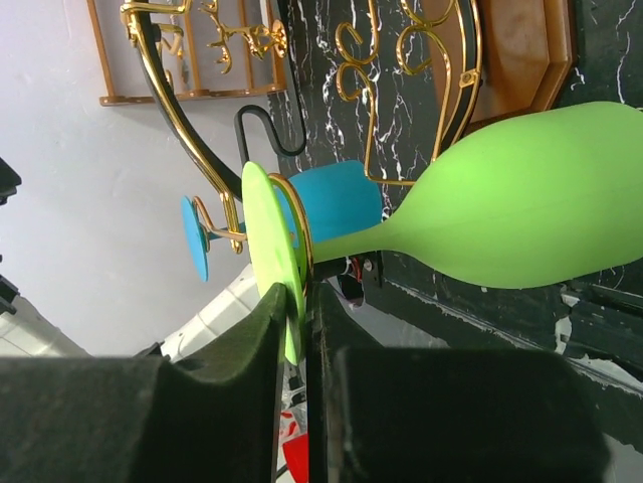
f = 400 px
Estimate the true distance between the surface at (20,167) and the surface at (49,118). Roughly 10.1 cm in a straight line.
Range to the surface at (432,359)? Estimated at 3.4 cm.
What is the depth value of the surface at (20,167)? 68.9 cm or so.
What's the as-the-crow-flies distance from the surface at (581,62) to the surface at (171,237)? Just about 76.0 cm.
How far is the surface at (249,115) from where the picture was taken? 85.7 cm from the camera.
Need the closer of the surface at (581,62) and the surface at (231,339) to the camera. Going with the surface at (231,339).
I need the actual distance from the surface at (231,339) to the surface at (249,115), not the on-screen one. Roughly 83.4 cm.
